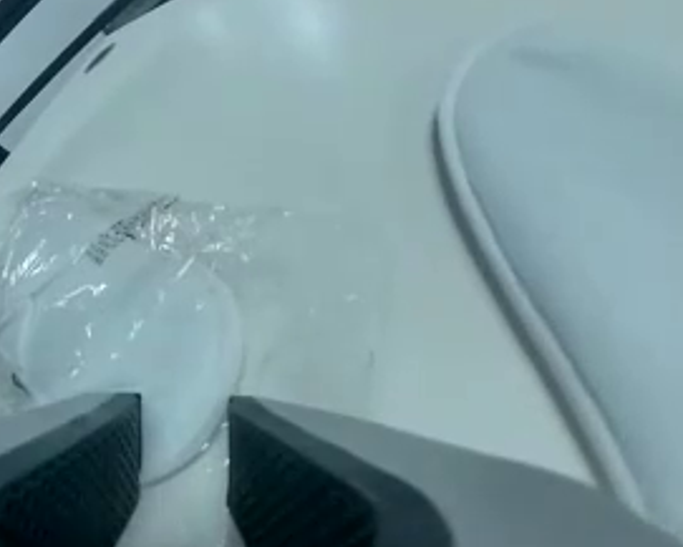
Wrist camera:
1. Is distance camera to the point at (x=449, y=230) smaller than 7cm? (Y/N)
N
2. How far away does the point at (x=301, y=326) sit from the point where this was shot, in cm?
It's about 13.1cm away.
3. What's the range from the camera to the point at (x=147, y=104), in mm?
Close to 267mm.
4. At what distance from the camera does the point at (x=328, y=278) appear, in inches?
Roughly 5.4in from the viewpoint.
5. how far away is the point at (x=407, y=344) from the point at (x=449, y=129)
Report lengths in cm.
Straight line: 7.8cm.
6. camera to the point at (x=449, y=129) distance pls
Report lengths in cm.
It's roughly 14.1cm from the lens.
